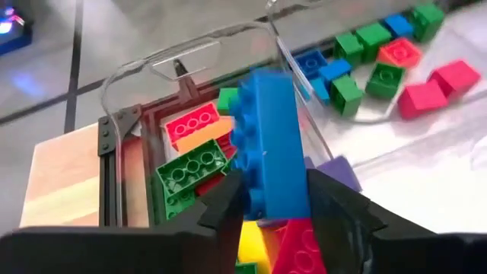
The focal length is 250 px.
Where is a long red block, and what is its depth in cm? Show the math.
Location: (421, 99)
Opposite edges: (415, 85), (425, 113)
Size in the image = √((425 − 415)² + (113 − 85)²) = 30 px
Physical size ≈ 3.0 cm
Depth = focal length × physical size / size in the image = 250 × 3.0 / 30 = 25.0 cm
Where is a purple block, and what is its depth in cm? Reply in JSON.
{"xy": [337, 167], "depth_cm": 15.9}
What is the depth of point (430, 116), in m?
0.27
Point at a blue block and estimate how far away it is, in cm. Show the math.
Location: (266, 138)
Opposite edges: (256, 71), (277, 217)
Size in the image = √((277 − 256)² + (217 − 71)²) = 148 px
Physical size ≈ 6.3 cm
Depth = focal length × physical size / size in the image = 250 × 6.3 / 148 = 10.6 cm
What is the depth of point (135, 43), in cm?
191.7
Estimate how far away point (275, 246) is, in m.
0.18
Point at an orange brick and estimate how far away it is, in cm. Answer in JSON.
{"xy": [221, 128], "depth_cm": 27.0}
